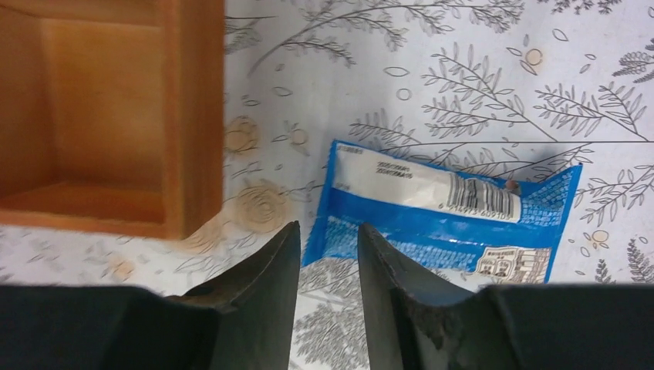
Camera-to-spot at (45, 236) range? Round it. About 19 centimetres
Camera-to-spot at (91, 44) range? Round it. About 16 centimetres
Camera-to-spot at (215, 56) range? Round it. About 15 centimetres
